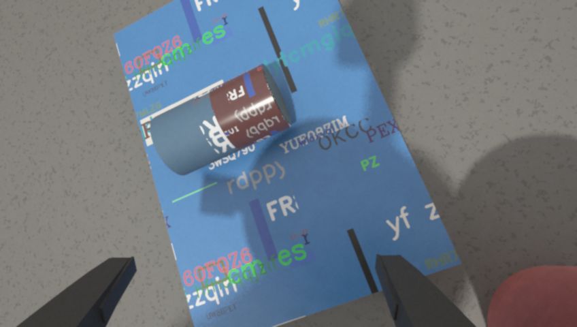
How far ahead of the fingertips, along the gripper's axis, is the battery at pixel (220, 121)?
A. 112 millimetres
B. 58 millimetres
B
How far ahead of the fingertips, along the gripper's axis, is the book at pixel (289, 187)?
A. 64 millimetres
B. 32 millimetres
A
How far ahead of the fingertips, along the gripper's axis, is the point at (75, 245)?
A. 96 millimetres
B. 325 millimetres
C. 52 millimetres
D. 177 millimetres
A
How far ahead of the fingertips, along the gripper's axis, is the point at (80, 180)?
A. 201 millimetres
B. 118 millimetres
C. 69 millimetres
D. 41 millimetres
B
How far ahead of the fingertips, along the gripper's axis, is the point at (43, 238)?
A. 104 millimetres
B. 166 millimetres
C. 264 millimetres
A
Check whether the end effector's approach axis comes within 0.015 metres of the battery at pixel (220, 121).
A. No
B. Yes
A
